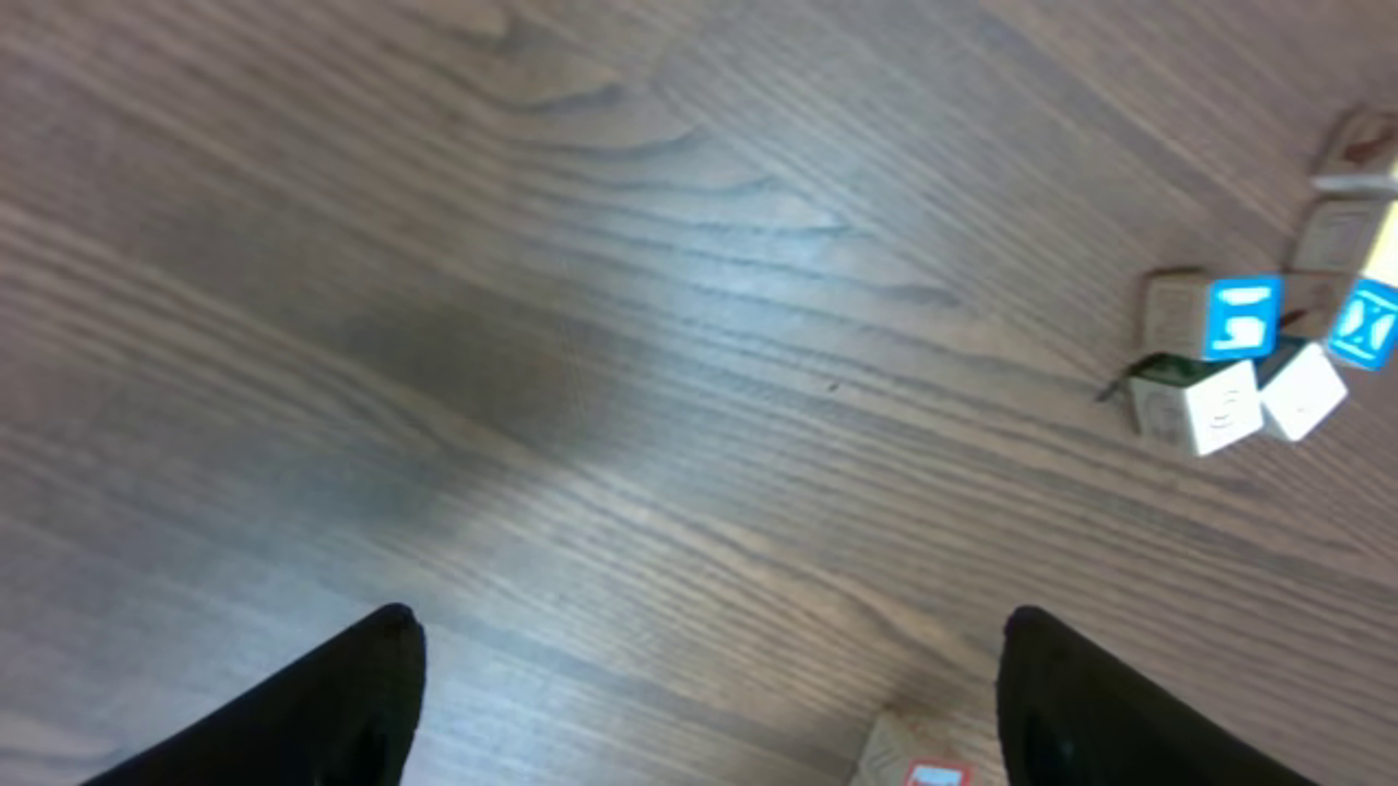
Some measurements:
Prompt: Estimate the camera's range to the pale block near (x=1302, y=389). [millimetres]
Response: 276 millimetres

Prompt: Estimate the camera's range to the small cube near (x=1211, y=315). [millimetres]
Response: 259 millimetres

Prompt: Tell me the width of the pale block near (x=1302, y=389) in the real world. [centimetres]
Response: 3.2 centimetres

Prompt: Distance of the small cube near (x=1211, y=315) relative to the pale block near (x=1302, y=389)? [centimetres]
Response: 5.8 centimetres

